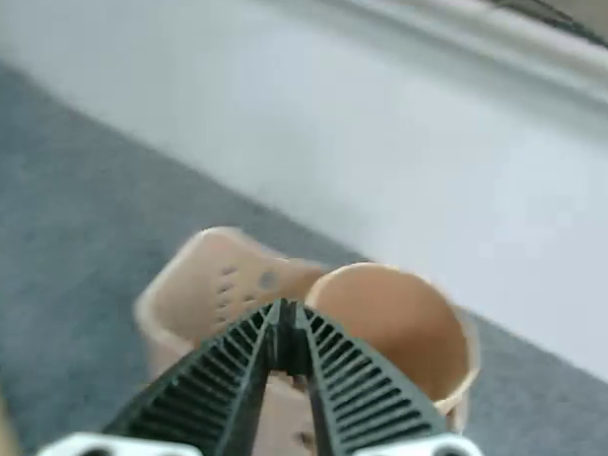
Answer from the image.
By my estimate, the basket seen at [211, 287] is 10.3 inches from the camera.
The basket seen at [211, 287] lies at a distance from the spot at [84, 48] of about 15.8 inches.
The distance between the lens and the spot at [84, 48] is 20.4 inches.
